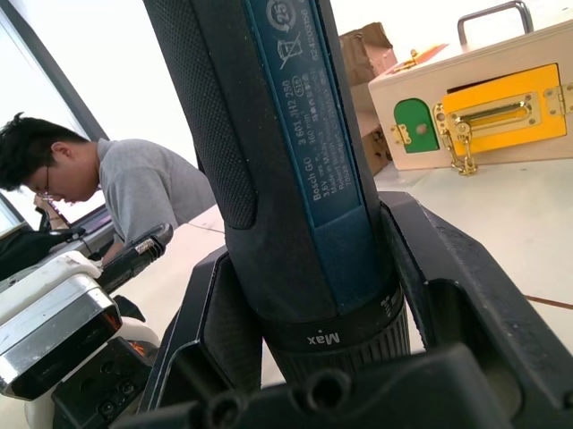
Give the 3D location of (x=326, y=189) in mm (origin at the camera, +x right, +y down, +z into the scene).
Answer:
(7, -4, 65)

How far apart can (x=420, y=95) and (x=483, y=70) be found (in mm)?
70

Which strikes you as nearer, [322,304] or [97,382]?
[322,304]

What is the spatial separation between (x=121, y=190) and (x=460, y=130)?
85.8 cm

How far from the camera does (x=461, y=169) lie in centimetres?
40.1

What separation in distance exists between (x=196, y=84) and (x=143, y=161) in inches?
39.45

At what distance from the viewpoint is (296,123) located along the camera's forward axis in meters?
0.06

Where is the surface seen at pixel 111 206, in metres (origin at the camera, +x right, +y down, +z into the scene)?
(-0.494, -0.015, 0.988)

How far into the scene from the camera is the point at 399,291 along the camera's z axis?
0.08 meters

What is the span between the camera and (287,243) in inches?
2.63

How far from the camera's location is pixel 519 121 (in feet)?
1.13

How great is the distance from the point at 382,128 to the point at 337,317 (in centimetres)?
41.8

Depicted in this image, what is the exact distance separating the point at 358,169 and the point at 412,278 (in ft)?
0.07

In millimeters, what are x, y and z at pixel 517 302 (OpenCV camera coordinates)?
(37, 15, 55)

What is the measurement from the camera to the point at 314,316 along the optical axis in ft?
0.24

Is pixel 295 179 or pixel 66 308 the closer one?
pixel 295 179

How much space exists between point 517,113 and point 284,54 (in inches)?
14.67

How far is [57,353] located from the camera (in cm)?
10.6

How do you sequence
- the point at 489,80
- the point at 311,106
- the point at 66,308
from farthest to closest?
the point at 489,80 > the point at 66,308 > the point at 311,106

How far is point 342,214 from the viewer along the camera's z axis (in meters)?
0.07

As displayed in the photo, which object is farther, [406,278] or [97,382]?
[97,382]

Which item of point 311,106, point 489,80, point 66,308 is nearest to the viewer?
point 311,106

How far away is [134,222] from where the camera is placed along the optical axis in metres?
0.91
